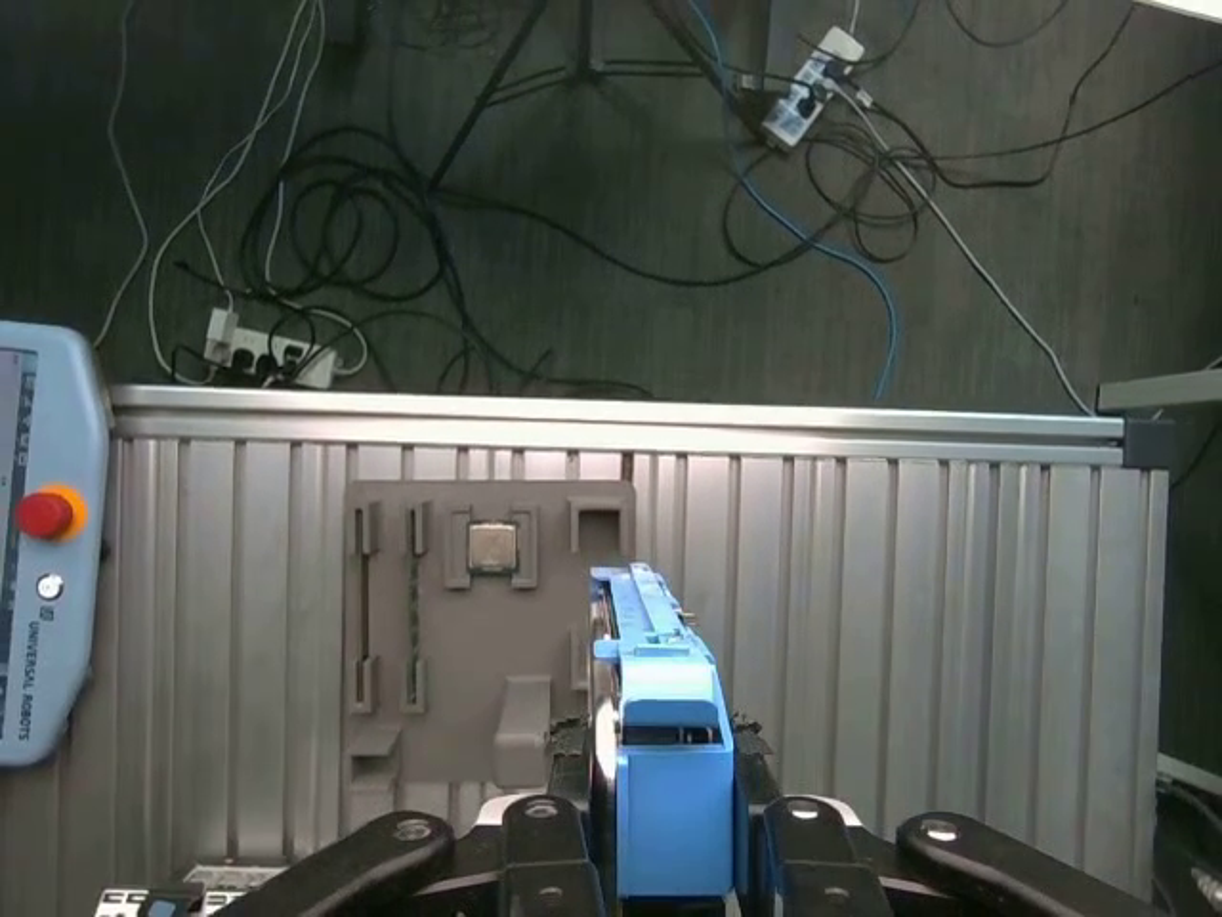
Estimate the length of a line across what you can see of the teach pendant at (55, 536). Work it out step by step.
Real size ≈ 28.3 cm
Edges: (55, 327), (55, 747)
Size in the image = 747 − 327 = 420 px
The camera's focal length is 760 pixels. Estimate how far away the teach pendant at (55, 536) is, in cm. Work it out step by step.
Distance from the camera = focal length × real size / size in the image = 760 × 28.3 / 420 = 51.2 cm
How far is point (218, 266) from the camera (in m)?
1.352
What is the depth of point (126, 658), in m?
0.535
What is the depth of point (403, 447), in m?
0.546
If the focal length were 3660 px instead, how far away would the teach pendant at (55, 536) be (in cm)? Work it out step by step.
Distance from the camera = focal length × real size / size in the image = 3660 × 28.3 / 420 = 246.6 cm
